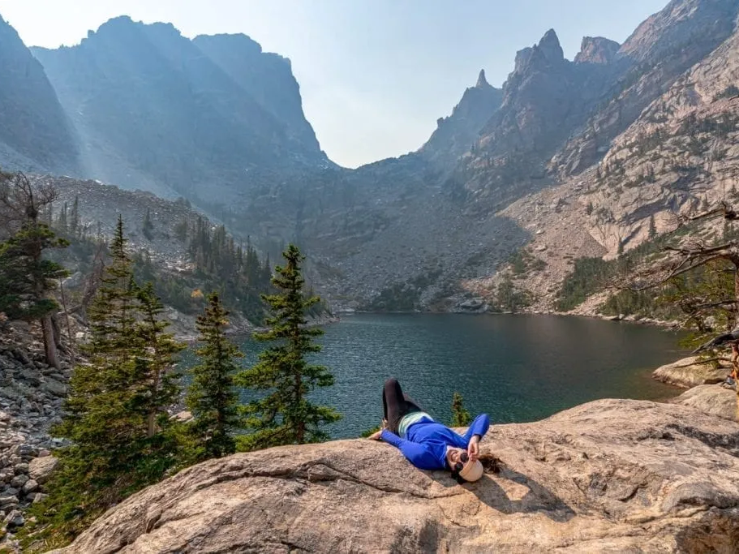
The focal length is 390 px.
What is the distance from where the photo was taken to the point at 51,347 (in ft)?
96.8

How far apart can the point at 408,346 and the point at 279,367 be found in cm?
6296

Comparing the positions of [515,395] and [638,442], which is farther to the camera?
[515,395]

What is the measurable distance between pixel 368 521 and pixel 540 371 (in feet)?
195

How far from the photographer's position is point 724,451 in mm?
7778

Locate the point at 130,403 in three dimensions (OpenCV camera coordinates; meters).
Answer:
(-10.12, 5.34, 16.36)

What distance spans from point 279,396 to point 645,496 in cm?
1572

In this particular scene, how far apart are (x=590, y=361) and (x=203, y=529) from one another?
228 feet

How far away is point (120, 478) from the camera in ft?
52.2

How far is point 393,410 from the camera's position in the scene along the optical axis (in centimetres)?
873

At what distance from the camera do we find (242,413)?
727 inches

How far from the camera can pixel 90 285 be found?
134 feet

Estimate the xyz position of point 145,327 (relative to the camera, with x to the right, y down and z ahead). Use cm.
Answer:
(-1039, 233, 1796)

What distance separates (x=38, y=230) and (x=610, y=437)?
34.1 meters

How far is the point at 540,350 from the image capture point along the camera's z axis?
2916 inches

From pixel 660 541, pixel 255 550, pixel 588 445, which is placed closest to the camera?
pixel 255 550

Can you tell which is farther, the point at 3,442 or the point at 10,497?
the point at 3,442

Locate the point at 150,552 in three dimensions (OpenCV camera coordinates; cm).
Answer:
(-231, 290, 408)

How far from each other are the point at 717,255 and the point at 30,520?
2465 cm

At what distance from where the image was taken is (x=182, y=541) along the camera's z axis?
416 cm

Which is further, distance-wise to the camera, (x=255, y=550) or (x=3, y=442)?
(x=3, y=442)

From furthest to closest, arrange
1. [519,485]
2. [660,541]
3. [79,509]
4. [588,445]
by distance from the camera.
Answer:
[79,509] > [588,445] > [519,485] > [660,541]

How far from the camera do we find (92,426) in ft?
51.0
